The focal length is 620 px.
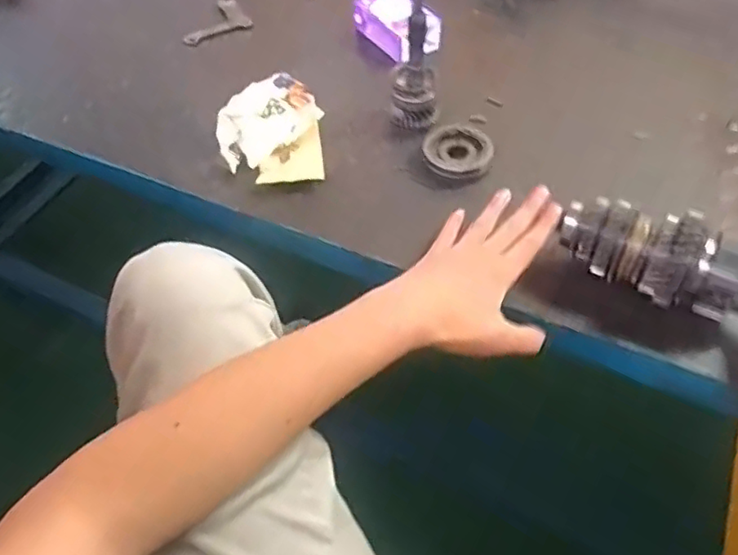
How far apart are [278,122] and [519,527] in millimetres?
559

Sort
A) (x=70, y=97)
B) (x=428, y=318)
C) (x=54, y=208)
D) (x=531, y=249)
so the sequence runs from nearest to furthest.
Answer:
1. (x=428, y=318)
2. (x=531, y=249)
3. (x=70, y=97)
4. (x=54, y=208)

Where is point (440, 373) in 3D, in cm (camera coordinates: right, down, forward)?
(9.1, 12.1, 83.2)

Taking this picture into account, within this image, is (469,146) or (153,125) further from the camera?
(153,125)

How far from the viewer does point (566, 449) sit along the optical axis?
0.80 m

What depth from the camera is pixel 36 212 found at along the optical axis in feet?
4.19

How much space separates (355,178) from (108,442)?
0.35 m

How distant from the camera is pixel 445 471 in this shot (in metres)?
0.82

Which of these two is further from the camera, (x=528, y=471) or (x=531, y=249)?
(x=528, y=471)

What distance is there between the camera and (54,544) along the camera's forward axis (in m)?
0.33

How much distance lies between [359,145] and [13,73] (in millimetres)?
484

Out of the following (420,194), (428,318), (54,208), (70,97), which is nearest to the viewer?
(428,318)

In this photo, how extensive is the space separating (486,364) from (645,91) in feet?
1.33

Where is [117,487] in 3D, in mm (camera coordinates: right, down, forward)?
(-142, 116, 357)

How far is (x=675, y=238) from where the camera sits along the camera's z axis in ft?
1.62

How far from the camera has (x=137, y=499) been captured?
361mm

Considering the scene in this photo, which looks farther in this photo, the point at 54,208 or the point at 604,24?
the point at 54,208

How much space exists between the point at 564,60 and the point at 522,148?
0.12m

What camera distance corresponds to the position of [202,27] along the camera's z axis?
82.1 cm

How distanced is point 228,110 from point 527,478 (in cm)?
56.6

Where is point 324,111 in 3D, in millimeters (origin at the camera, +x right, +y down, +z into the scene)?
(-53, -195, 713)

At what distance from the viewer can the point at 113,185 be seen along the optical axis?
52.08 inches

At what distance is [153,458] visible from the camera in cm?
37.2
